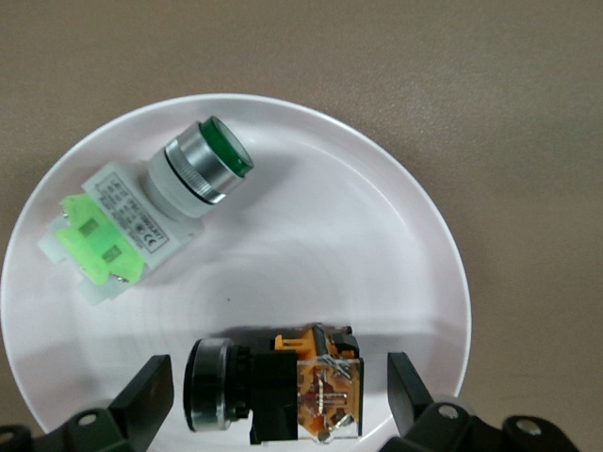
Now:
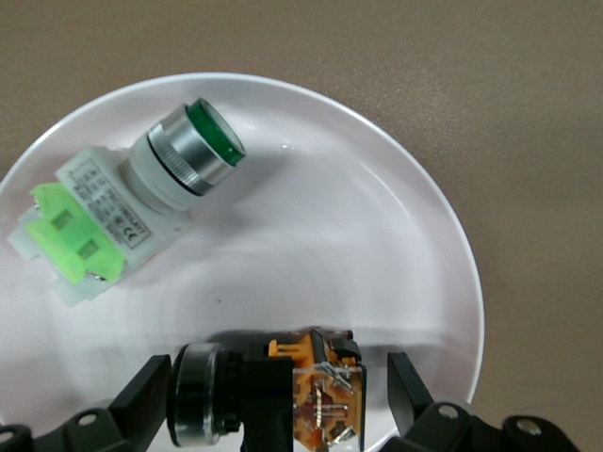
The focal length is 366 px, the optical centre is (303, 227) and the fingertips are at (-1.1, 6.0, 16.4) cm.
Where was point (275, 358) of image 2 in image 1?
[281, 351]
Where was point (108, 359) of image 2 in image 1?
[126, 353]
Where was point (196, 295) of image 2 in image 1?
[207, 294]
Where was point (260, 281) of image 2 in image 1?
[266, 280]
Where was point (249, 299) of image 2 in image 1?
[256, 298]
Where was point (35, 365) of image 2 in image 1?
[57, 359]
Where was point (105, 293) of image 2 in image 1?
[124, 293]
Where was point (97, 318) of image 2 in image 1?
[117, 316]
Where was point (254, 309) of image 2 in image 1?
[261, 306]
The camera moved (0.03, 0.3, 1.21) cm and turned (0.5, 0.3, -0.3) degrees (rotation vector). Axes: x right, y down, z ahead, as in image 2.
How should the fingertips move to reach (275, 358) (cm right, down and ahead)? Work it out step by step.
In image 1: (281, 351)
Lens distortion: small
Corrected for the turn = (281, 351) rotated by (-0.5, -0.3, 0.3) degrees = (278, 354)
Parallax in y = 354 − 358 = -4 px, too small to triangulate
Depth by eye ≈ 12.9 cm
Right of the camera = (x − centre x) × depth ÷ focal length = (275 − 303) × 12.9 ÷ 366 = -1.0 cm
Down from the camera = (y − centre y) × depth ÷ focal length = (358 − 227) × 12.9 ÷ 366 = 4.6 cm
From the fingertips = (right, down, depth) − fingertips = (-1.0, 4.6, 12.9) − (-1.1, 6.0, 16.4) = (0.1, -1.4, -3.5) cm
Would closing now pinch that exact spot? maybe
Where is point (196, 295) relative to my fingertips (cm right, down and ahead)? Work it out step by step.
In image 1: (207, 294)
Lens distortion: small
Corrected for the turn = (207, 294) rotated by (-0.5, -0.3, 0.3) degrees = (204, 297)
Parallax in x = 204 − 196 = 8 px, too small to triangulate
Depth by eye ≈ 14.6 cm
Right of the camera = (x − centre x) × depth ÷ focal length = (196 − 303) × 14.6 ÷ 366 = -4.3 cm
Down from the camera = (y − centre y) × depth ÷ focal length = (295 − 227) × 14.6 ÷ 366 = 2.7 cm
From the fingertips = (right, down, depth) − fingertips = (-4.3, 2.7, 14.6) − (-1.1, 6.0, 16.4) = (-3.2, -3.3, -1.8) cm
Would closing now pinch that exact spot? no
